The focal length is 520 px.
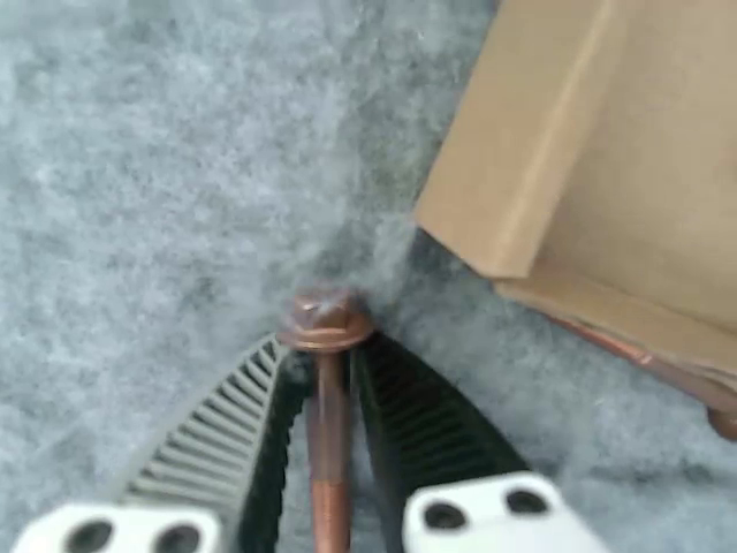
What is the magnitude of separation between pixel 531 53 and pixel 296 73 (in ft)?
0.149

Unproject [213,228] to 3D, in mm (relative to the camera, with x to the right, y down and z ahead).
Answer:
(-32, -10, 109)

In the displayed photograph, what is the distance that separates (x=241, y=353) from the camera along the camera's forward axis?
0.380 ft

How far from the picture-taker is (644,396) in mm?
133

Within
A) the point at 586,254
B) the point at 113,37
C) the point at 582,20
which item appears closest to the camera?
the point at 582,20

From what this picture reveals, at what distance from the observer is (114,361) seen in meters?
0.113

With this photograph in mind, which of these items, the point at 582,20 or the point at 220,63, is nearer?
the point at 582,20

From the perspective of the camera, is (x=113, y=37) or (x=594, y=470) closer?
(x=113, y=37)

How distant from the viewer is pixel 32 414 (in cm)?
11.3

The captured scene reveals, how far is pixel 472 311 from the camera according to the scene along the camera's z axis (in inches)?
4.76

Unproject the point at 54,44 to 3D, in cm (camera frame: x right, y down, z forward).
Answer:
(-5.8, -4.4, 9.7)

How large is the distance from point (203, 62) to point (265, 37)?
1.3 cm

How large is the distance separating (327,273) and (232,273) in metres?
0.020

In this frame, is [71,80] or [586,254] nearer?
[71,80]

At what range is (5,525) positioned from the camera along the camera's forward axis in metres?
0.118

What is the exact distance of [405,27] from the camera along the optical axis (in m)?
0.104

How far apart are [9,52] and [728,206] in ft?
0.511

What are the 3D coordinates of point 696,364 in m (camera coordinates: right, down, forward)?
(0.057, 0.015, 0.090)

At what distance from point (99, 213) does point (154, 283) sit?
0.018m

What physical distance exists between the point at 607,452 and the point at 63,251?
0.137 m

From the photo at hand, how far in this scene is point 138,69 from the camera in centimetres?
10.0

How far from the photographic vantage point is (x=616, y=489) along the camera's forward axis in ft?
0.456

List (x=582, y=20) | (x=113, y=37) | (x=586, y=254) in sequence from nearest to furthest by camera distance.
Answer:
(x=582, y=20), (x=113, y=37), (x=586, y=254)
